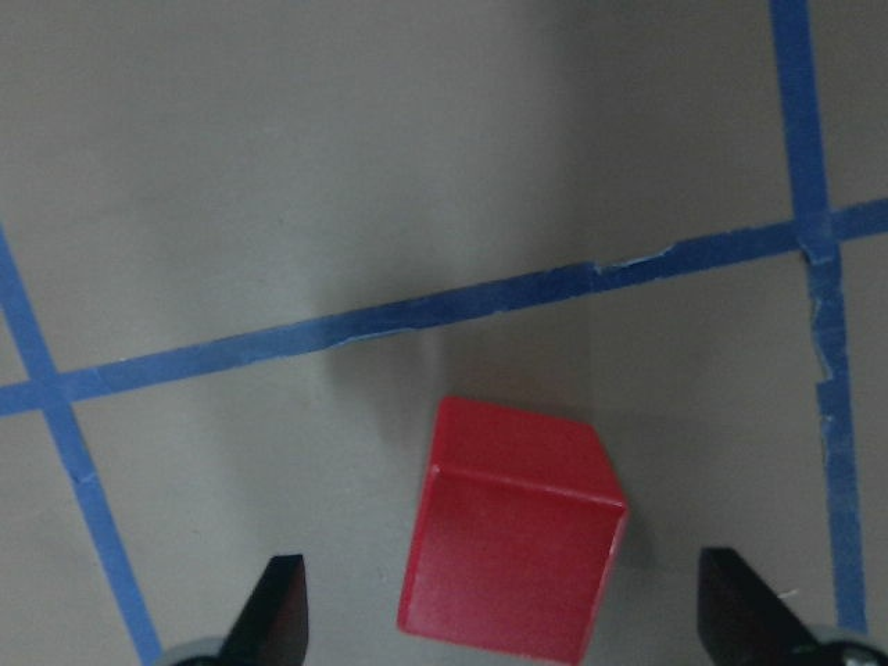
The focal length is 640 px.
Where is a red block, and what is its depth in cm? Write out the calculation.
Position in the image: (522, 509)
Edges: (419, 512), (615, 552)
Size in pixels = √((615 - 419)² + (552 - 512)²) = 200 px
True size ≈ 4.9 cm
Depth = focal length × true size / size in pixels = 640 × 4.9 / 200 = 15.7 cm
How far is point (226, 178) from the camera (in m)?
0.187
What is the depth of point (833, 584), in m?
0.211
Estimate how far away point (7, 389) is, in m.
0.206
